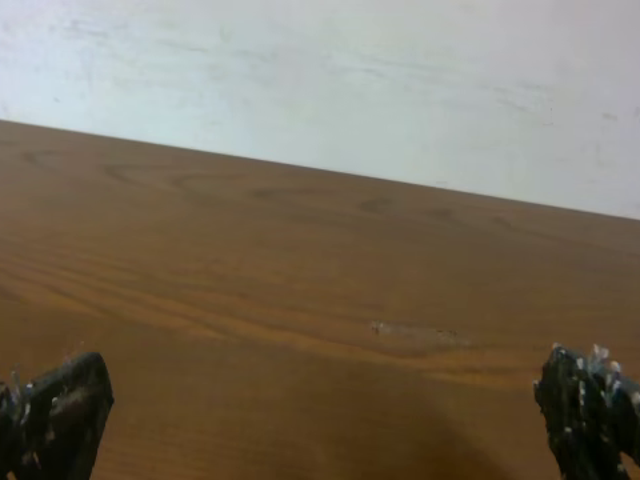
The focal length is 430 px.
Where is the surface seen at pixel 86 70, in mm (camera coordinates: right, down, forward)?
(-326, -237, 592)

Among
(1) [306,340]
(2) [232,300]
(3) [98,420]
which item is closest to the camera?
(3) [98,420]

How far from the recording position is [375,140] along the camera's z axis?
23.23 inches

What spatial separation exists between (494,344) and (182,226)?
321 millimetres

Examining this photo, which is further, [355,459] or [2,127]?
[2,127]

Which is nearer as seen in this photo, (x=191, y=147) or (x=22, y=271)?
(x=22, y=271)

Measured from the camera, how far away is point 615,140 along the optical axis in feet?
1.806

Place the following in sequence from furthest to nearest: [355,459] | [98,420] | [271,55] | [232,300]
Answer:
[271,55] → [232,300] → [355,459] → [98,420]

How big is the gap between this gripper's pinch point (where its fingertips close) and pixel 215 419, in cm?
20.2

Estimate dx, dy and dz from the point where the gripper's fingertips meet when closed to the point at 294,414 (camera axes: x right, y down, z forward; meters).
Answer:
(-0.015, 0.078, 0.185)

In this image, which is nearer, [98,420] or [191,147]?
[98,420]

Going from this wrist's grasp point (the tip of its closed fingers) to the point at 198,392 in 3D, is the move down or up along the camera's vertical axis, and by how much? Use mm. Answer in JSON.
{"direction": "down", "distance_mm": 67}

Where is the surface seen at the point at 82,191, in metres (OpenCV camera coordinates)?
(-0.275, -0.056, 0.494)

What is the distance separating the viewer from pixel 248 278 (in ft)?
1.295

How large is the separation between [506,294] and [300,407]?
240mm

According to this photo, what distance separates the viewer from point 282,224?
0.481 m

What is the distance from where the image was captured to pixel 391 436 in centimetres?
27.4

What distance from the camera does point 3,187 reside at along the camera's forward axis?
479 millimetres

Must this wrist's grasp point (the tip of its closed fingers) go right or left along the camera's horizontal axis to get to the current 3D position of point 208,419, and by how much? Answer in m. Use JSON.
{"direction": "left", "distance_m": 0.068}

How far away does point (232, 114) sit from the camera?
0.596 m

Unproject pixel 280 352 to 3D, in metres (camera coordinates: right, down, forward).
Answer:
(-0.029, 0.084, 0.322)

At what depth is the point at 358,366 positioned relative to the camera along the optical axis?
0.321 metres

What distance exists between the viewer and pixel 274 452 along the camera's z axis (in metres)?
0.256

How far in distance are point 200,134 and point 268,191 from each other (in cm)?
15.6

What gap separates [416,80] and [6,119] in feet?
1.999

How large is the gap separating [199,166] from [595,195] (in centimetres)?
54.1

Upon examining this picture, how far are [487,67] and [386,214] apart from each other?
0.715ft
